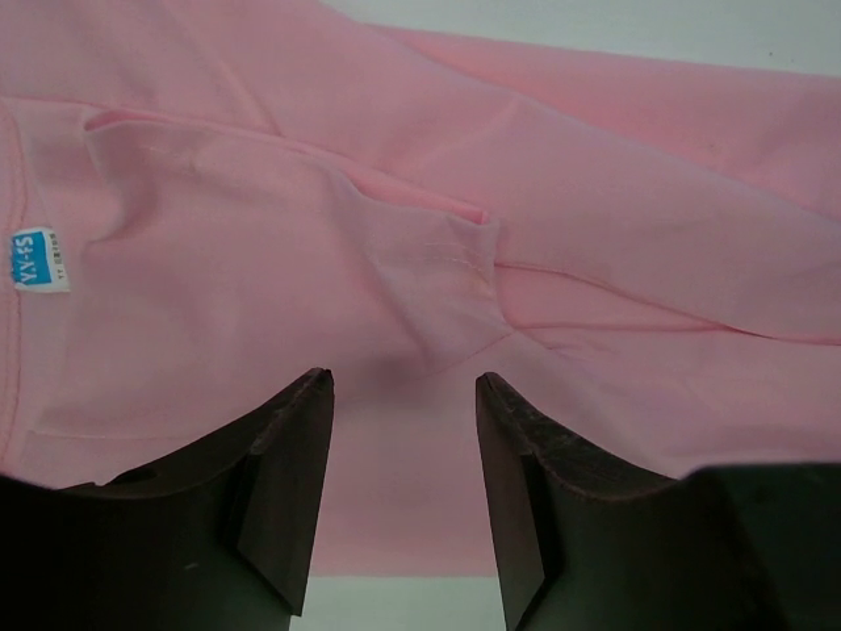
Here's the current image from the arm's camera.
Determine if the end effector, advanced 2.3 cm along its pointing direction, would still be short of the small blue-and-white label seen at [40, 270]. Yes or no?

Yes.

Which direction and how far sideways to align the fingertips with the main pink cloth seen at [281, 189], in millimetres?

Relative to the jaws, the side-to-side position of the main pink cloth seen at [281, 189] is 47 mm to the left.

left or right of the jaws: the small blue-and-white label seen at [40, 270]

The small blue-and-white label seen at [40, 270] lies to the gripper's left.

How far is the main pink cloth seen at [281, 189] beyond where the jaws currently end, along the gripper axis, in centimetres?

To be level with the main pink cloth seen at [281, 189], the gripper must still advance 7.9 cm.

